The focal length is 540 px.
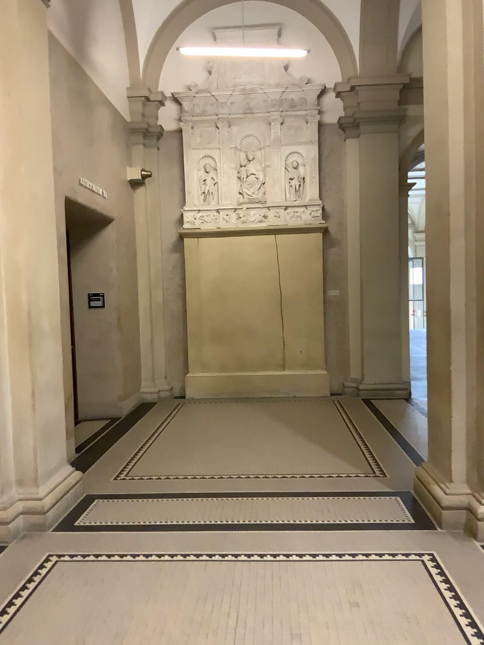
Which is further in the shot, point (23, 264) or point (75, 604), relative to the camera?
point (23, 264)

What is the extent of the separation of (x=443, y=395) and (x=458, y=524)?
0.85 m

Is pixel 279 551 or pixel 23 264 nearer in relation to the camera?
pixel 279 551

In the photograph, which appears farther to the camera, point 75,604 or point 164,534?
point 164,534

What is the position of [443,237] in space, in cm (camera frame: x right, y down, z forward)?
(138, -54, 366)

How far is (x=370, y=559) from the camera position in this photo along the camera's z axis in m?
3.22

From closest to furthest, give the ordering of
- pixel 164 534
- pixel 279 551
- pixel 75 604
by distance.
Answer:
1. pixel 75 604
2. pixel 279 551
3. pixel 164 534

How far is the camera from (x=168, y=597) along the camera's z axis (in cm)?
289

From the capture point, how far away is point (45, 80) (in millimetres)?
4141

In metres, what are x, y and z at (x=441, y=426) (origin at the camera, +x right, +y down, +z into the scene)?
(1.41, 0.78, 3.78)

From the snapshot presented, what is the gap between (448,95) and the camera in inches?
140

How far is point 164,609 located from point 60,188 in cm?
314

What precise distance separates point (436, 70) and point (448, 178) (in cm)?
77

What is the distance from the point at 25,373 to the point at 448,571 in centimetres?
304

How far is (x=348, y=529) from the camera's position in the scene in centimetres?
365

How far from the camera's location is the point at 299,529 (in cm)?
368

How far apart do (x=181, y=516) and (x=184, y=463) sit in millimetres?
1060

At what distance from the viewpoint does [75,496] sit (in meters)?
4.25

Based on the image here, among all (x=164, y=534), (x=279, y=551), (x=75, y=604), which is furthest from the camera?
(x=164, y=534)

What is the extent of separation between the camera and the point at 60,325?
4.26 m

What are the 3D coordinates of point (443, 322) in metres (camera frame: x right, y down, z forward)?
(1.41, 0.05, 3.74)

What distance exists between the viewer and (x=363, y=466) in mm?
4797

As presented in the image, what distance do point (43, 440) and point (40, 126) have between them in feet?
7.78
